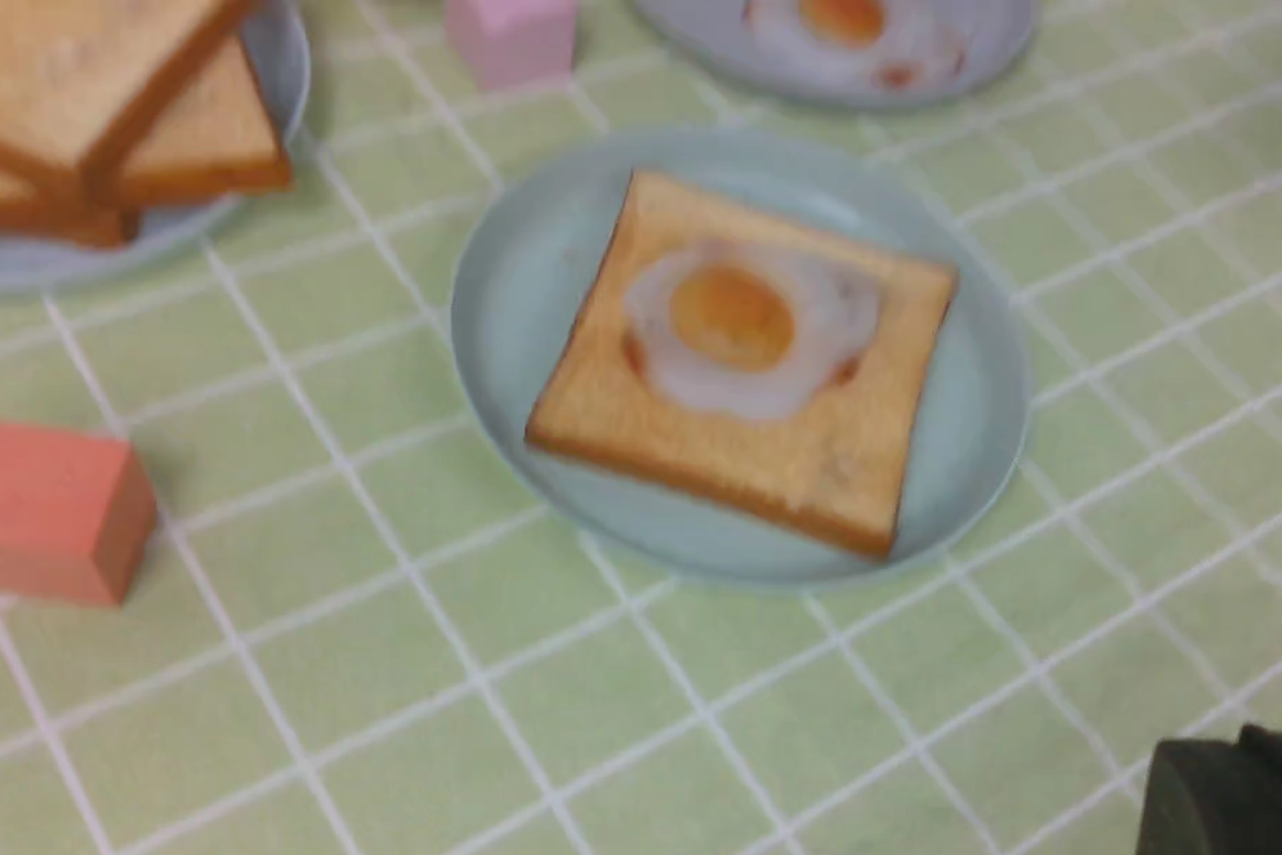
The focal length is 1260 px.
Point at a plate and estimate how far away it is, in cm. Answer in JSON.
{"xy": [533, 253], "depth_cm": 42.0}
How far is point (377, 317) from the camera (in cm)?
40.0
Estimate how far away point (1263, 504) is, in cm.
43.0
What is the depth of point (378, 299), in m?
0.404
